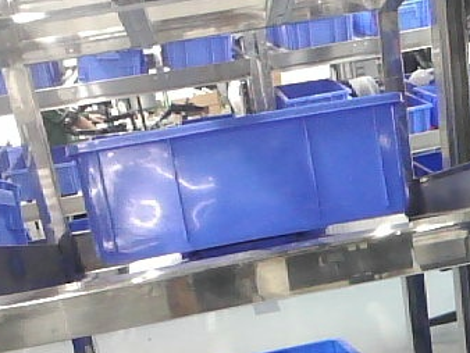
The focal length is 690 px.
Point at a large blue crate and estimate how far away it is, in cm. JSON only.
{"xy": [207, 185], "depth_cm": 93.4}
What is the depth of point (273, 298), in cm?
55.4
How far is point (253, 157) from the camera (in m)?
0.94
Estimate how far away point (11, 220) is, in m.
1.13
